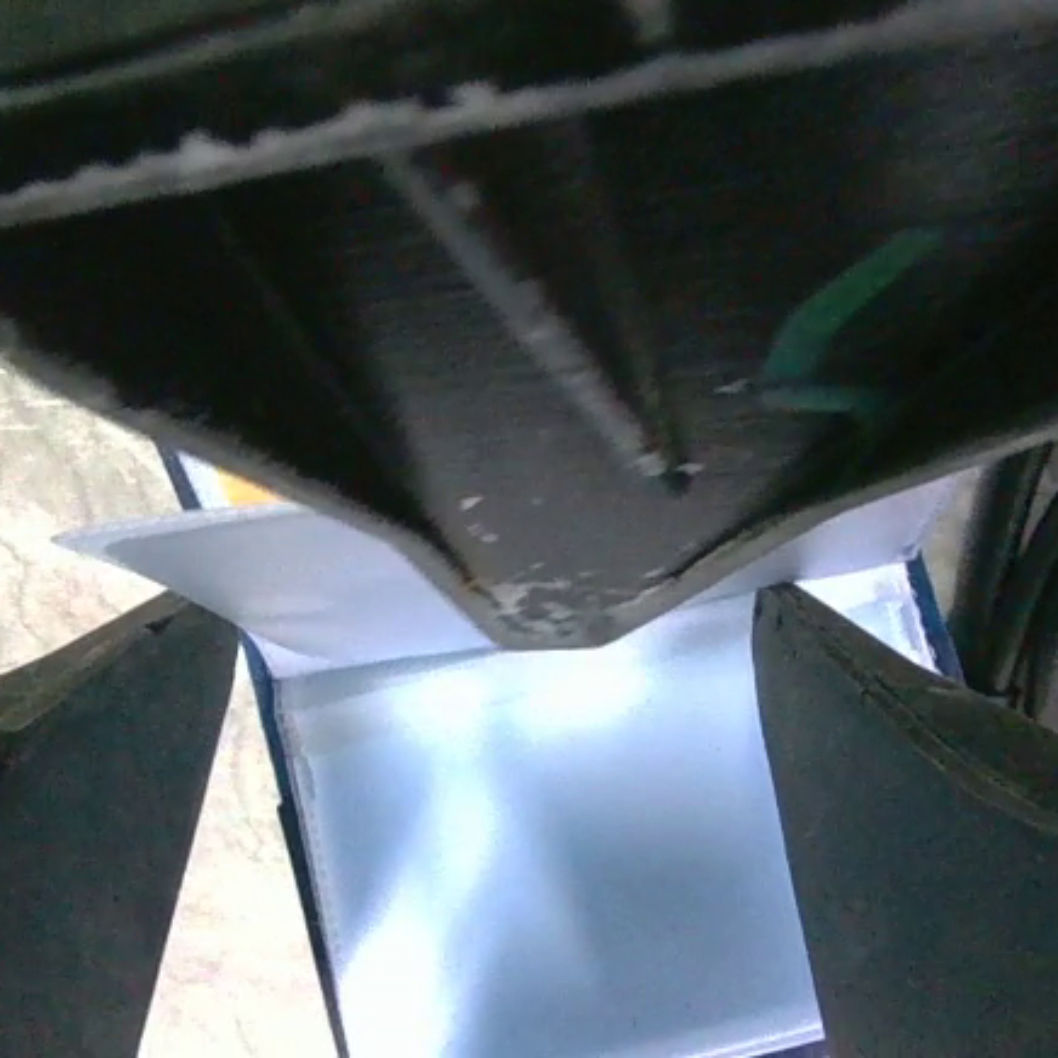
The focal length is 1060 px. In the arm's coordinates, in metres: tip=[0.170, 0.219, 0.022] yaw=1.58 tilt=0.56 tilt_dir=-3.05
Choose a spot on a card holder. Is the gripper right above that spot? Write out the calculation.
Card holder: at (549, 865)
Going straight down, the gripper lands at: (496, 562)
Error right in the image ≈ 0.009 m
Error up in the image ≈ -0.041 m
Image right, in the arm's axes = (cos(yaw), sin(yaw)) = (cos(1.58), sin(1.58)) = (-0.009, 1.000)
Image up, in the arm's axes = (-sin(yaw), cos(yaw)) = (-1.000, -0.009)
Move = error right × image right + error up × image up = 0.009 × (-0.009, 1.000) + (-0.041) × (-1.000, -0.009) = (0.041, 0.009) m
Goal = tip + move = (0.170, 0.219) + (0.041, 0.009) = (0.211, 0.228) m
Length of the move = √(0.041² + 0.009²) = 0.042 m
Lined up (within 0.02 m)? 0.042 ≥ 0.02, so no
